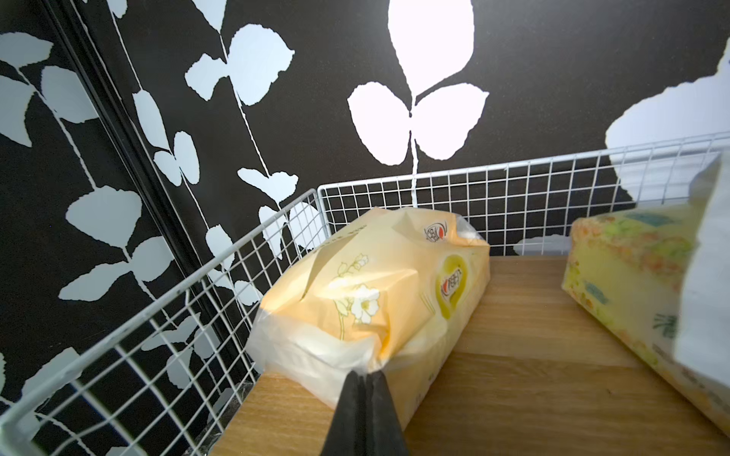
up/down move to align with the pale yellow tissue pack seen at <371, 306> (tool frame) = Up: 1.4 cm
sideways alignment to the pale yellow tissue pack seen at <371, 306> = Right: 0.3 cm
fingertip approach offset of the pale yellow tissue pack seen at <371, 306> = 2.1 cm
